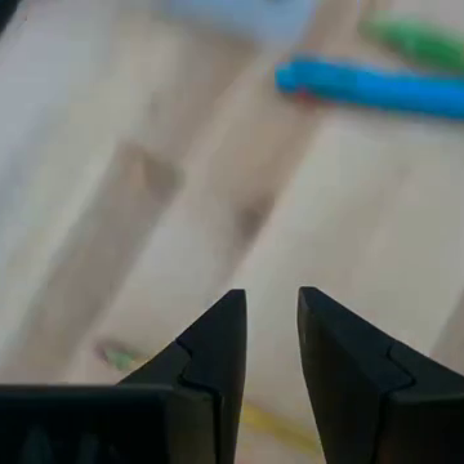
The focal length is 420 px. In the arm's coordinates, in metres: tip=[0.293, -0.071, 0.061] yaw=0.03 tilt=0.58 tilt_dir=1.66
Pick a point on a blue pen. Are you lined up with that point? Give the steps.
Blue pen: pixel (460, 98)
Spot straight below the gripper: (266, 319)
Offset right in the image ≈ 0.087 m
Offset up in the image ≈ 0.094 m
Image right, in the arm's axes = (cos(yaw), sin(yaw)) = (cos(0.03), sin(0.03)) = (1.000, 0.030)
Image up, in the arm's axes = (-sin(yaw), cos(yaw)) = (-0.030, 1.000)
Move = offset right · image right + offset up · image up = 0.087 · (1.000, 0.030) + 0.094 · (-0.030, 1.000) = (0.084, 0.097) m
Goal = tip + move = (0.293, -0.071) + (0.084, 0.097) = (0.377, 0.026) m
Length of the move = √(0.084² + 0.097²) = 0.128 m
Lined up (within 0.02 m)? 0.128 ≥ 0.02, so no
